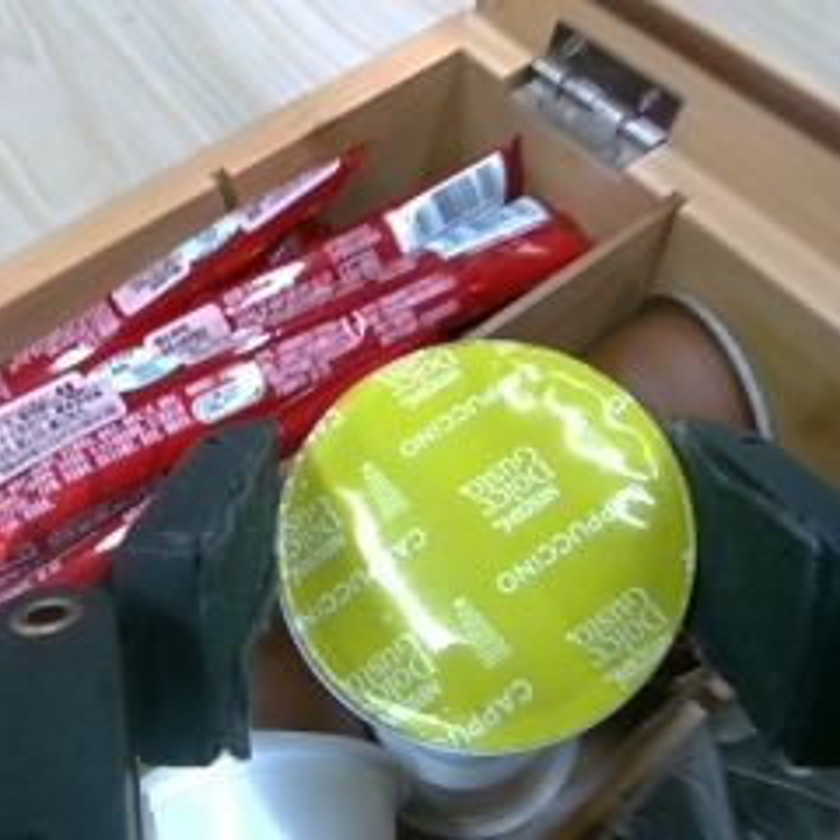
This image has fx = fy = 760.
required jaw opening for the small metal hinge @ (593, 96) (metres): 0.02
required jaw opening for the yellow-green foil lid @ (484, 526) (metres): 0.05
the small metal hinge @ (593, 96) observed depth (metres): 0.17
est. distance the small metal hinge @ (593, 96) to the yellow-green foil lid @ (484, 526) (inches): 5
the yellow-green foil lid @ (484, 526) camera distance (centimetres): 8
